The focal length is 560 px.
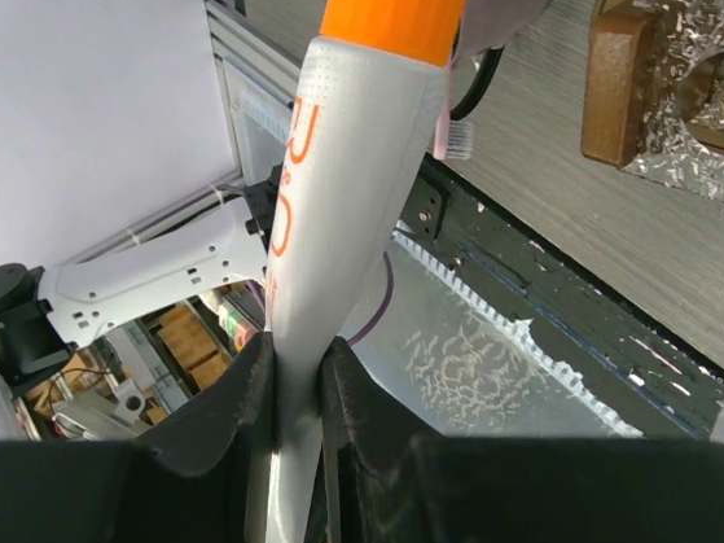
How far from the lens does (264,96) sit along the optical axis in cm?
67.2

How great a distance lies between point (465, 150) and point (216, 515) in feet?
0.763

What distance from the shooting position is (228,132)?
83.3 centimetres

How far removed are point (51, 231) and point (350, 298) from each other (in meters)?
0.730

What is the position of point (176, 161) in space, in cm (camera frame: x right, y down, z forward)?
(-27.2, -16.1, 79.8)

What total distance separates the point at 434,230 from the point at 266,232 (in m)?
0.161

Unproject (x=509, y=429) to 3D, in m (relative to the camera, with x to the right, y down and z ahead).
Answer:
(0.163, 0.176, 0.642)

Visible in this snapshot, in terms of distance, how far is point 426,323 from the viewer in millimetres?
667

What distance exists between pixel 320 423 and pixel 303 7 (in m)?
0.488

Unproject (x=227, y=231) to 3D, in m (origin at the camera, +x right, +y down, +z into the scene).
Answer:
(-0.116, -0.034, 0.472)

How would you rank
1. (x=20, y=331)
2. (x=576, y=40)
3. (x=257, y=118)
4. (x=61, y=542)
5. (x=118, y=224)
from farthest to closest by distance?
1. (x=118, y=224)
2. (x=257, y=118)
3. (x=20, y=331)
4. (x=576, y=40)
5. (x=61, y=542)

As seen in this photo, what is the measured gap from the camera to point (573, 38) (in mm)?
338

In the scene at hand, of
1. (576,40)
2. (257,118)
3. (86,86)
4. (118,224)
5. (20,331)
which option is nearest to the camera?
(576,40)

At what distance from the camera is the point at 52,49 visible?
0.578 metres

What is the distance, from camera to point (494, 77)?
1.306 ft

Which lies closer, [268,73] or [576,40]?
[576,40]

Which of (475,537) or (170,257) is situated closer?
(475,537)

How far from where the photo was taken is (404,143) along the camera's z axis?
0.114m

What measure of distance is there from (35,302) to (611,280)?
0.447 m

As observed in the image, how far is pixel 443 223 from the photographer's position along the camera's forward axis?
0.536 metres

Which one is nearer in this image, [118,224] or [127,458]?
[127,458]

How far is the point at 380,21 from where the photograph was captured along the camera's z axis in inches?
4.11

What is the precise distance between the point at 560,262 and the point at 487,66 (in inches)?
6.54
